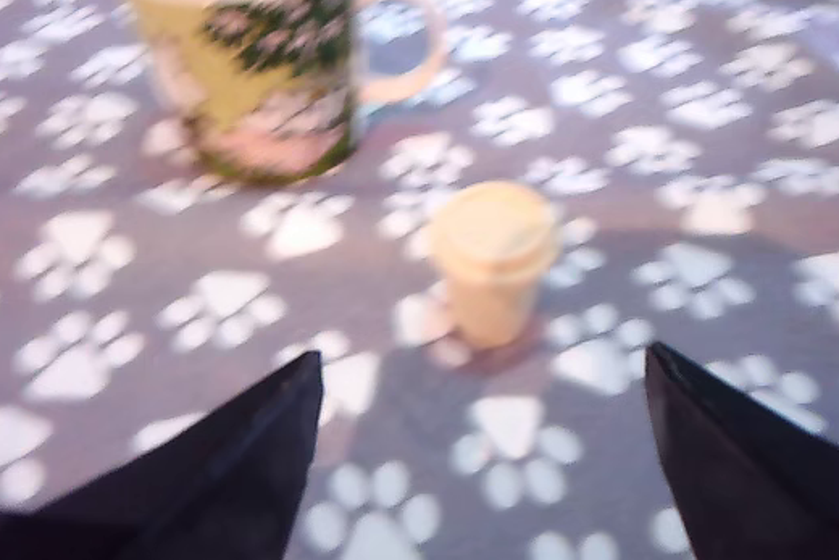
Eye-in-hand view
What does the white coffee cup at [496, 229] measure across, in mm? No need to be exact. 33 mm.
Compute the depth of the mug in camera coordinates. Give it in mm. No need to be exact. 223 mm.
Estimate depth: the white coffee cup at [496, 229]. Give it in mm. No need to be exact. 200 mm.
